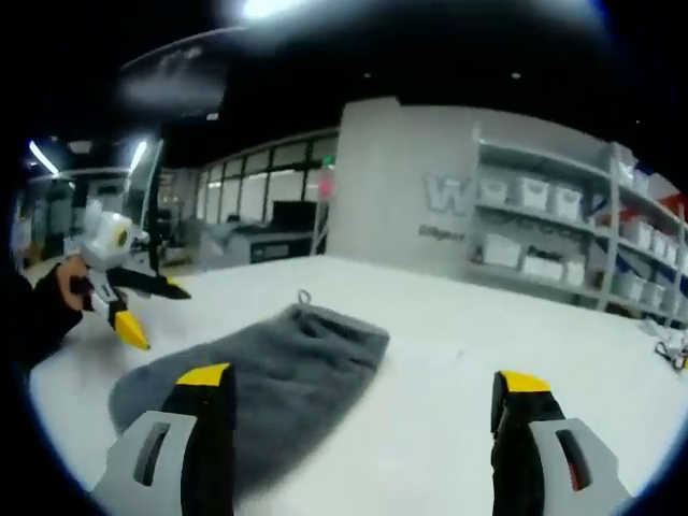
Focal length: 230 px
the spot at x=483, y=116 camera depth (centimetres): 201
the spot at x=165, y=252 distance from the spot at x=493, y=120 (centimetres): 538
the spot at x=361, y=304 z-depth (centimetres): 52
camera distance difference the spot at x=165, y=252 vs the spot at x=496, y=165 (centimetres): 94
camera depth of the spot at x=368, y=402 (centimetres): 22
the spot at x=493, y=120 distance from lens (centimetres): 196
